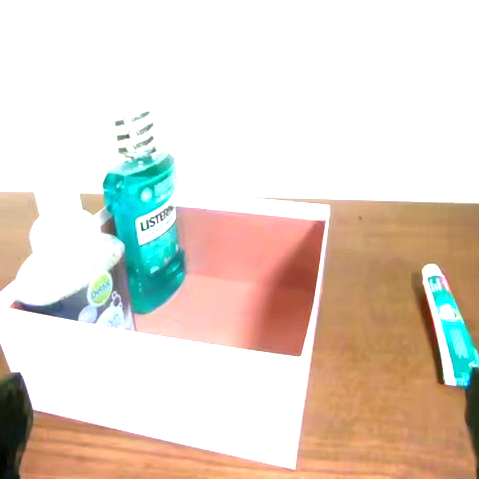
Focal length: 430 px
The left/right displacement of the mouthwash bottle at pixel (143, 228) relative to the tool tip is 7.9 centimetres left.
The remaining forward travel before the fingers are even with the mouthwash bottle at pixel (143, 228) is 25.3 centimetres.
